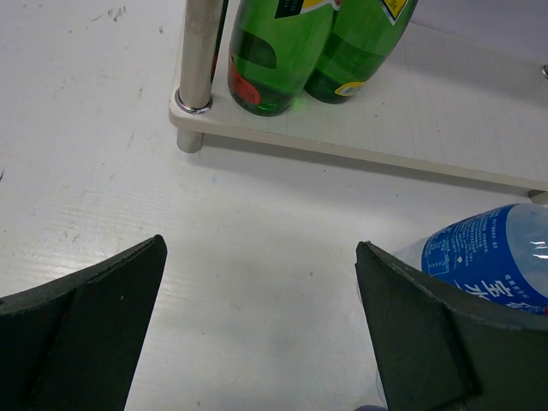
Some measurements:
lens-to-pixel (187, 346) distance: 10.5 in
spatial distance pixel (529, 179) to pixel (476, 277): 9.3 in
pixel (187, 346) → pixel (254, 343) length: 2.2 in
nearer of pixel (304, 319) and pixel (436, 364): pixel (436, 364)
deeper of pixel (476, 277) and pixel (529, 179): pixel (529, 179)
